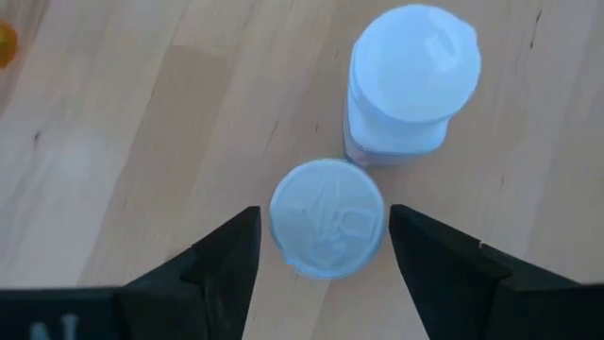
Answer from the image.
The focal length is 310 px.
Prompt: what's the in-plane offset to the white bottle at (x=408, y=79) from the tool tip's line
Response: Right 2.1 centimetres, up 4.9 centimetres

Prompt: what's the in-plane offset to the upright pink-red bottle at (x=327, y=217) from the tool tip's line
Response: Left 0.2 centimetres, up 0.8 centimetres

